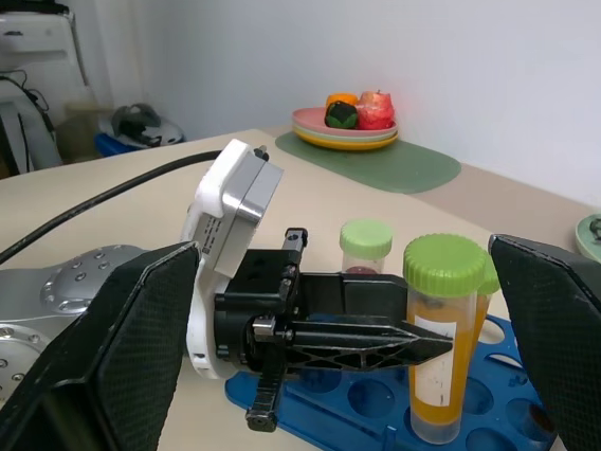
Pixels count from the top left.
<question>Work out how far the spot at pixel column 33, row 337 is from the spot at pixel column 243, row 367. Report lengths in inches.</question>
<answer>Around 4.0 inches</answer>
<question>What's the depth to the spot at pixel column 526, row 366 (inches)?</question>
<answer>Around 3.4 inches</answer>
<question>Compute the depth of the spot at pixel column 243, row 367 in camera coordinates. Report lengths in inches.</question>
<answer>Around 7.7 inches</answer>
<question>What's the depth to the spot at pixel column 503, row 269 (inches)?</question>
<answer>Around 3.7 inches</answer>
